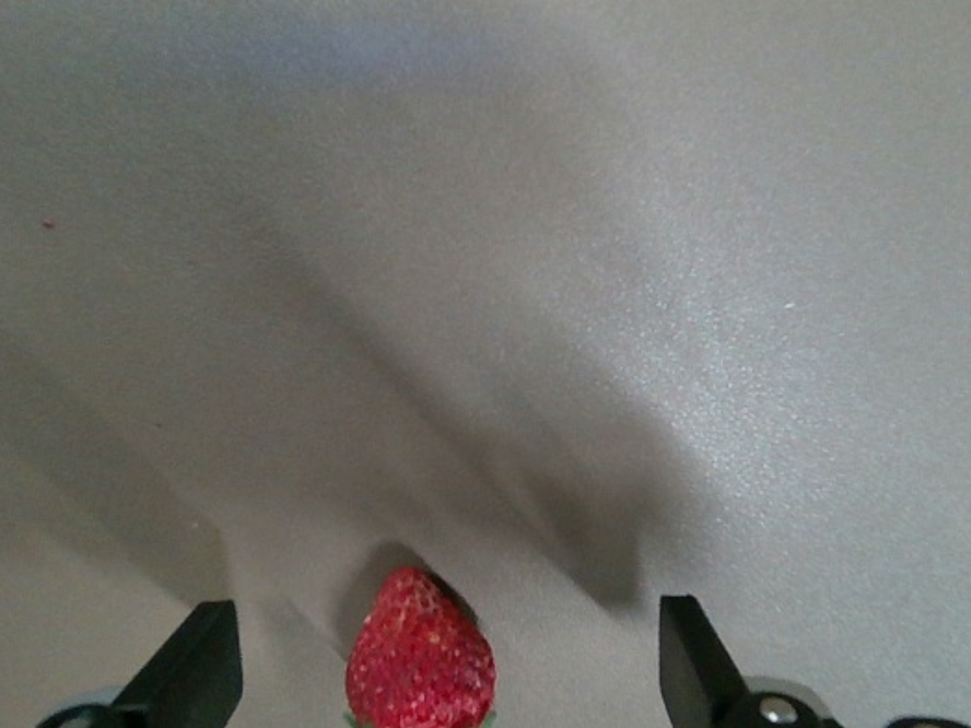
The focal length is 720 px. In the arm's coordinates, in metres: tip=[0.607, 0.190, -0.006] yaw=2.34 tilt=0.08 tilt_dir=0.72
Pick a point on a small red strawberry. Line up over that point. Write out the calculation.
Small red strawberry: pixel (423, 662)
Spot straight below the gripper: (452, 628)
Gap right in the picture ~ -0.004 m
Gap up in the picture ~ 0.006 m (measured parallel to the ground, though from here the point appears below the landing spot)
Picture right, in the arm's axes = (cos(yaw), sin(yaw)) = (cos(2.34), sin(2.34)) = (-0.696, 0.718)
Picture up, in the arm's axes = (-sin(yaw), cos(yaw)) = (-0.718, -0.696)
Move = gap right * picture right + gap up * picture up = -0.004 * (-0.696, 0.718) + 0.006 * (-0.718, -0.696) = (-0.002, -0.007) m
Target = tip + move = (0.607, 0.190) + (-0.002, -0.007) = (0.605, 0.183) m
Length of the move = sqrt((-0.002)**2 + (-0.007)**2) = 0.007 m
Lined up already (within 0.02 m)? 0.007 < 0.02, so yes
